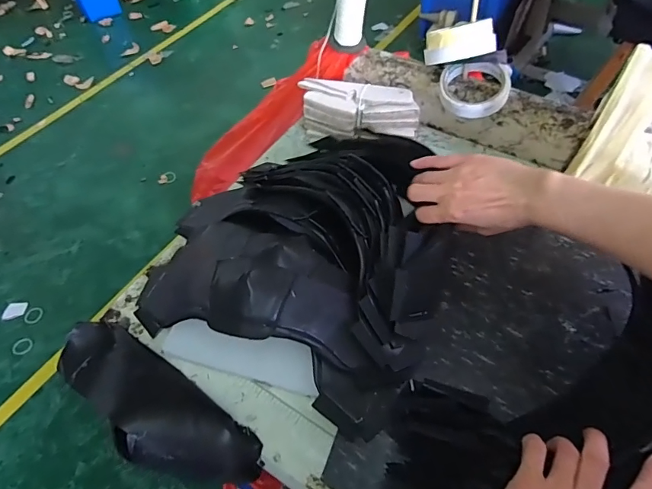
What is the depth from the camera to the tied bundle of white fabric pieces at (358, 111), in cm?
67.1
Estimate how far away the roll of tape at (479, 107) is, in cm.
61.2
